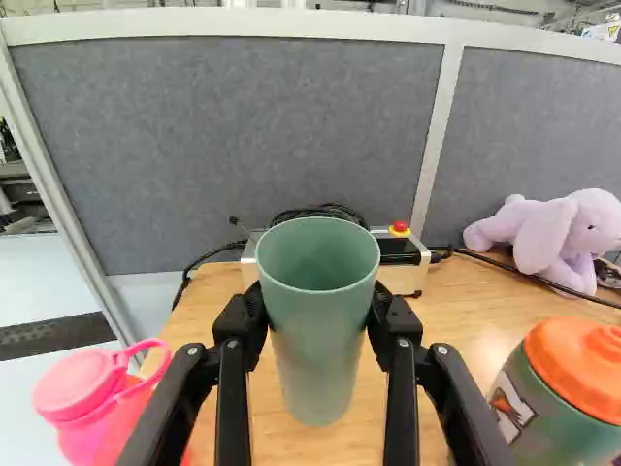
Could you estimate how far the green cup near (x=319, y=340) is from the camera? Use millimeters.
133 mm.
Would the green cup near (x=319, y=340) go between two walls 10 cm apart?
Yes.
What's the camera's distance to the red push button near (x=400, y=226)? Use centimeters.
48.5 cm.
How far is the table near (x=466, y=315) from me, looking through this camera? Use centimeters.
42.0 cm.
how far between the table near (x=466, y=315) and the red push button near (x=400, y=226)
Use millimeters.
203 mm.
